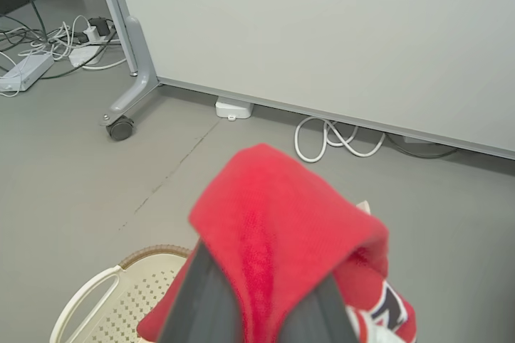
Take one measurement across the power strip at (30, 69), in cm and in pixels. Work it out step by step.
Actual size ≈ 21.2 cm
Edge pixels: (2, 92), (50, 53)
Size in pixels = √((50 - 2)² + (92 - 53)²) = 62 px
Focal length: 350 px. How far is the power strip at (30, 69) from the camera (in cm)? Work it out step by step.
Distance from the camera = focal length × actual size / size in pixels = 350 × 21.2 / 62 = 119.7 cm
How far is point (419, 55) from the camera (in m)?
0.599
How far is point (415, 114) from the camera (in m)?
0.676
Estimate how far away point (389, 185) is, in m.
0.701
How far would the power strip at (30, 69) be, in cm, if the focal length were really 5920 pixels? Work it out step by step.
Distance from the camera = focal length × actual size / size in pixels = 5920 × 21.2 / 62 = 2024.3 cm
